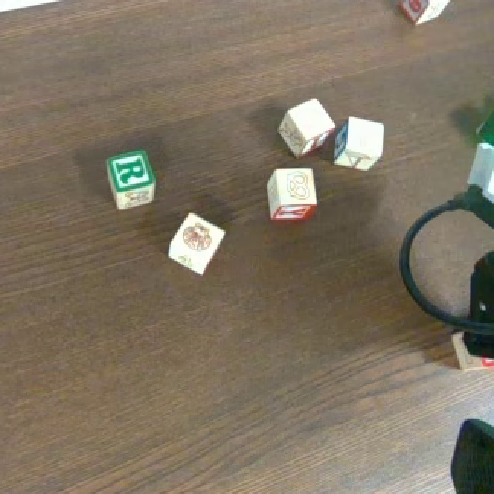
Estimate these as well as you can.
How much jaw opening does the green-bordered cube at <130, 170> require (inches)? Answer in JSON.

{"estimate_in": 1.3}

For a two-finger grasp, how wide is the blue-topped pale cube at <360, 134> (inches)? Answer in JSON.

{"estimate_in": 1.4}

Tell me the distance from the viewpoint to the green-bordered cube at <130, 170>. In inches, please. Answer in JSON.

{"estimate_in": 14.4}

